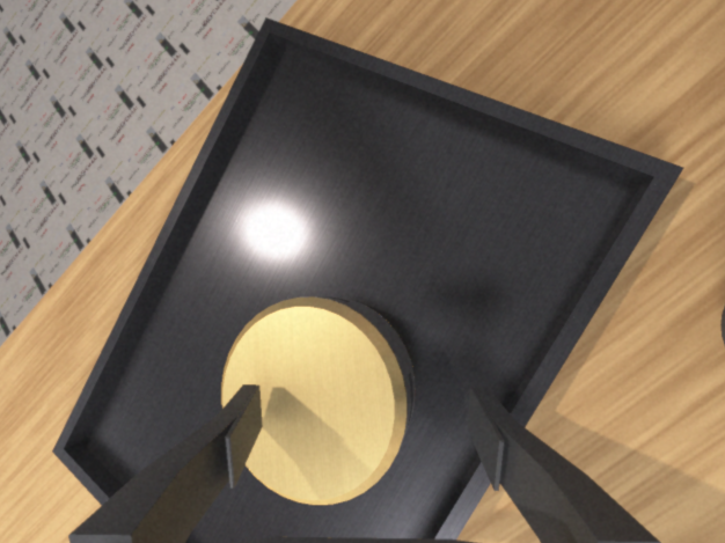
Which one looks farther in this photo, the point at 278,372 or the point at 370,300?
the point at 370,300

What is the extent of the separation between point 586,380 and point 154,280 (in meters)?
0.232

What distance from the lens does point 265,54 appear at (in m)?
0.190

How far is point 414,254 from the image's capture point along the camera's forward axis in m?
0.163

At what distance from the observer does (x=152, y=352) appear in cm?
20.4

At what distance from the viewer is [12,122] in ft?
5.528

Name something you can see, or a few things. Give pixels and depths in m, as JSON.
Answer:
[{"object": "tray", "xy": [380, 229], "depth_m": 0.169}, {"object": "can", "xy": [323, 396], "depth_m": 0.134}]

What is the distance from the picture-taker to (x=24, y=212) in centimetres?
160.9

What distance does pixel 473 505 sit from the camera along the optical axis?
13.9 centimetres

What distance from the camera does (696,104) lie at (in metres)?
0.138

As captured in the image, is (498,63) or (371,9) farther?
(371,9)

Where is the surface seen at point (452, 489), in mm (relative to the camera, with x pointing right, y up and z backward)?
(41, -99, -151)

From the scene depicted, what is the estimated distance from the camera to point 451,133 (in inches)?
6.39

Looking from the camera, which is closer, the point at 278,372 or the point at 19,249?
the point at 278,372

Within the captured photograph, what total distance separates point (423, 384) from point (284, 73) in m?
0.186

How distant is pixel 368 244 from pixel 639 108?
0.435ft

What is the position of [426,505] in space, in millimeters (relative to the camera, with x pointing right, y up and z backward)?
(30, -108, -153)

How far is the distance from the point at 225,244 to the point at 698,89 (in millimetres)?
235
